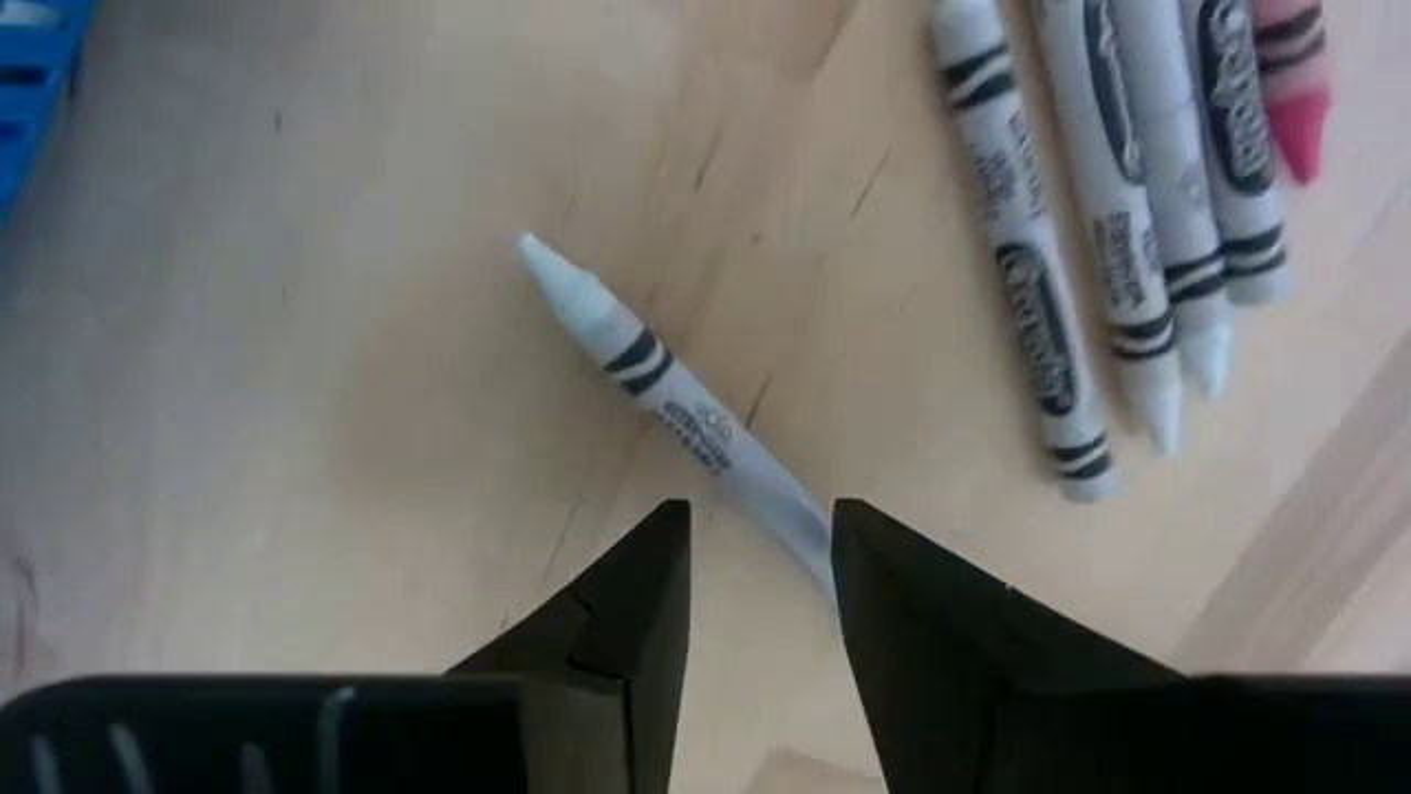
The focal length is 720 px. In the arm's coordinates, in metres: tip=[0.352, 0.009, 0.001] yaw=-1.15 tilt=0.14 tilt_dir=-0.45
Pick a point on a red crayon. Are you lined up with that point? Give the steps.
Red crayon: pixel (1290, 89)
Where the gripper would land: (765, 506)
Gap right in the picture ≈ 0.073 m
Gap up in the picture ≈ 0.063 m
Picture right, in the arm's axes = (cos(yaw), sin(yaw)) = (cos(-1.15), sin(-1.15)) = (0.408, -0.913)
Picture up, in the arm's axes = (-sin(yaw), cos(yaw)) = (0.913, 0.408)
Move = gap right × picture right + gap up × picture up = 0.073 × (0.408, -0.913) + 0.063 × (0.913, 0.408) = (0.087, -0.041) m
Target = tip + move = (0.352, 0.009) + (0.087, -0.041) = (0.439, -0.032) m
Distance to move = √(0.087² + (-0.041)²) = 0.096 m
Lined up (within 0.02 m)? 0.096 ≥ 0.02, so no
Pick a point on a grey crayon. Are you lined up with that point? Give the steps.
Grey crayon: pixel (671, 400)
Where the gripper would land: (765, 506)
Gap right in the picture ≈ -0.015 m
Gap up in the picture ≈ 0.019 m
Picture right, in the arm's axes = (cos(yaw), sin(yaw)) = (cos(-1.15), sin(-1.15)) = (0.408, -0.913)
Picture up, in the arm's axes = (-sin(yaw), cos(yaw)) = (0.913, 0.408)
Move = gap right × picture right + gap up × picture up = -0.015 × (0.408, -0.913) + 0.019 × (0.913, 0.408) = (0.011, 0.021) m
Target = tip + move = (0.352, 0.009) + (0.011, 0.021) = (0.363, 0.030) m
Distance to move = √(0.011² + 0.021²) = 0.024 m
Lined up (within 0.02 m)? 0.024 ≥ 0.02, so no
